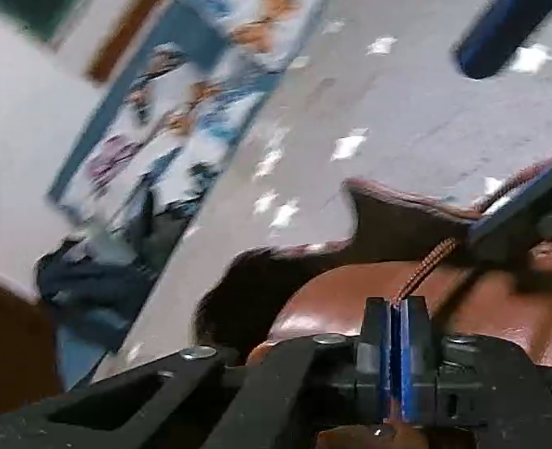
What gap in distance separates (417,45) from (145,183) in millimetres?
1097

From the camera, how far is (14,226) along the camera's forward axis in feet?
6.523

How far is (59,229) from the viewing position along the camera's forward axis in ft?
6.661

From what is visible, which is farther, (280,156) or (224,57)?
(224,57)

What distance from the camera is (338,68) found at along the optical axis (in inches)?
18.67

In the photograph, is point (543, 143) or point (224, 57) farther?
point (224, 57)

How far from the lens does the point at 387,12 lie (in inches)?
17.88

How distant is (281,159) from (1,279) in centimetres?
185.6

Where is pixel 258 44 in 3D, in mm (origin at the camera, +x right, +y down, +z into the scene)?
(-62, -531, 1753)

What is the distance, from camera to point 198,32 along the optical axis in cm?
183.7

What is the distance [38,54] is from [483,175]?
193.2 cm

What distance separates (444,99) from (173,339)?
288 millimetres

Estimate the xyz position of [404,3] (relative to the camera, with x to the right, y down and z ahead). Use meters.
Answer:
(0.095, -0.169, 0.434)

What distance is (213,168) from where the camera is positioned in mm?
1658

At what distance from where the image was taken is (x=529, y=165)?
24.1cm

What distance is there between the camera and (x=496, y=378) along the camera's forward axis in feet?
0.288

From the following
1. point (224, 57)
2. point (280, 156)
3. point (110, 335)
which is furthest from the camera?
point (224, 57)

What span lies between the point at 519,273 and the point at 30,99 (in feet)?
6.623

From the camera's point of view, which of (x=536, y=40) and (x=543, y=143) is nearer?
(x=543, y=143)

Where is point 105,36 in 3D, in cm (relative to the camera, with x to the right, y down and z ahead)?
(-73.4, -75.6, 236.2)

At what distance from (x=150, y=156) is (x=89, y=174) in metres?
0.226

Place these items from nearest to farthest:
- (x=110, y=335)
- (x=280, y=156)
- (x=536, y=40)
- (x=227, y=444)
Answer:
(x=227, y=444), (x=536, y=40), (x=280, y=156), (x=110, y=335)

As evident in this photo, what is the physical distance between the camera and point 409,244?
188 mm
